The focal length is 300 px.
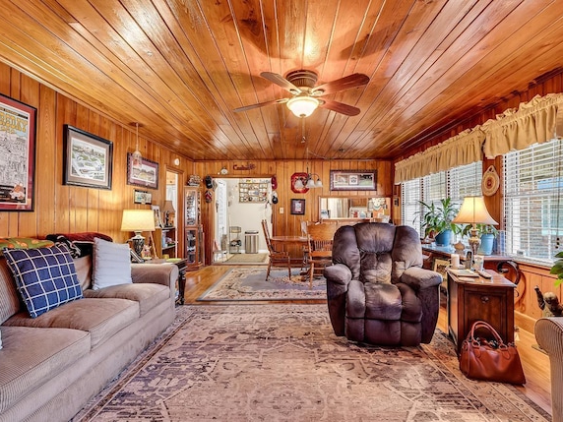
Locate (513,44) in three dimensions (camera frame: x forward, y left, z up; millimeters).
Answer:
(2109, -1661, 1192)

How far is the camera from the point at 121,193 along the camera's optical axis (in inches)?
163

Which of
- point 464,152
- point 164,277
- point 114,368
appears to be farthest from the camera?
point 464,152

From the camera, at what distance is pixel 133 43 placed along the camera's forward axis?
217 centimetres

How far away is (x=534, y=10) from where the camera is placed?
5.73ft

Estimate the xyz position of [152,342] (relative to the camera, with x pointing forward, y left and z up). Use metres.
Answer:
(2.68, 1.14, -1.16)

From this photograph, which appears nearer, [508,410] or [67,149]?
[508,410]

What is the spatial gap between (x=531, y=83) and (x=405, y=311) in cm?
242

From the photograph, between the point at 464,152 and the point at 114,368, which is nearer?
the point at 114,368

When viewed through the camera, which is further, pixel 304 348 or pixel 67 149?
pixel 67 149

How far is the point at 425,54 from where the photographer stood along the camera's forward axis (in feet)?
7.46

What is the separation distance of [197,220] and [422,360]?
530 centimetres

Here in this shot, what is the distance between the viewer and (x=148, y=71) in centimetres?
259

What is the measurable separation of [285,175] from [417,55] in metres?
4.53

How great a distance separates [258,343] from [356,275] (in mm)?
1149

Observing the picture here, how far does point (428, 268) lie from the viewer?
163 inches

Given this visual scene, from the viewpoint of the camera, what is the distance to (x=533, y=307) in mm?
2847

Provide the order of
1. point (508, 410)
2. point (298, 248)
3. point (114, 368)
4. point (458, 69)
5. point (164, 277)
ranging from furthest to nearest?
point (298, 248)
point (164, 277)
point (458, 69)
point (114, 368)
point (508, 410)

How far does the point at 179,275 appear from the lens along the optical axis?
383 cm

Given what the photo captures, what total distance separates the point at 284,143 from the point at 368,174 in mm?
2411

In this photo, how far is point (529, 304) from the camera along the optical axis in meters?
2.90

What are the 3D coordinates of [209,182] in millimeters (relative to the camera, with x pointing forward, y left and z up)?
(6704, 1600, 636)

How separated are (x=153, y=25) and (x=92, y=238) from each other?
216cm
